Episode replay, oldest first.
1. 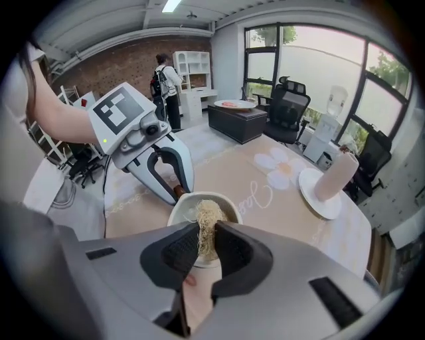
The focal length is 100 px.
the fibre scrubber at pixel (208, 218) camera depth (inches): 4
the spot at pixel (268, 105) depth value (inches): 45
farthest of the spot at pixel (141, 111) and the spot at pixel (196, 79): spot at pixel (196, 79)
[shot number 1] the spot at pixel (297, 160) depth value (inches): 10
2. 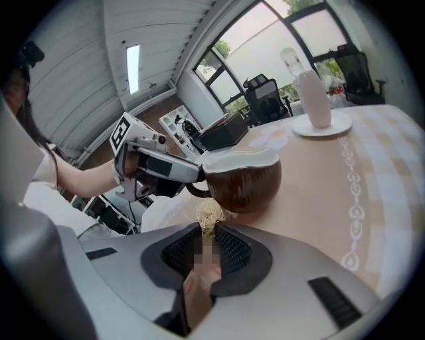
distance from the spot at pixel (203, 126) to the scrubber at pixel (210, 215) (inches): 147
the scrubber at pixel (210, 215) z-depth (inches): 4
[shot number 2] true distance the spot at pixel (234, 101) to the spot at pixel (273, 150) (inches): 115
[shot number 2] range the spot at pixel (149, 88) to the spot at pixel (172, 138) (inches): 66
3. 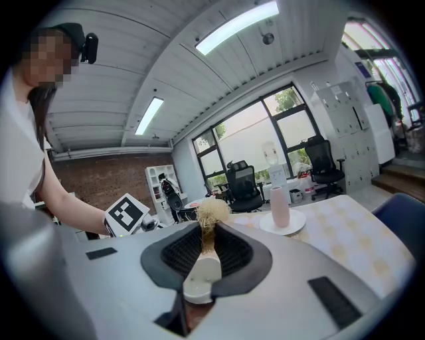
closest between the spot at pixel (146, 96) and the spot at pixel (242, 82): spot at pixel (146, 96)
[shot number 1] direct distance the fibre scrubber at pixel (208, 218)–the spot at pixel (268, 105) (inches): 65
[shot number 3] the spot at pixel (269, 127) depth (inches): 83
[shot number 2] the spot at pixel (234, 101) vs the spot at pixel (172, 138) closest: spot at pixel (234, 101)
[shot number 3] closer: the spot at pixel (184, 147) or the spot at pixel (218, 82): spot at pixel (218, 82)
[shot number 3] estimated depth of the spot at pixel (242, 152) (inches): 102
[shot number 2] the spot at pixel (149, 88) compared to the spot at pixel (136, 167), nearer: spot at pixel (136, 167)
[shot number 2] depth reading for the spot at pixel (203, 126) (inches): 134
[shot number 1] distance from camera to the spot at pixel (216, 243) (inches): 4
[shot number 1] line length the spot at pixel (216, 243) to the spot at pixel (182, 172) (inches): 4
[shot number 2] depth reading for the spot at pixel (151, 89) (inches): 86
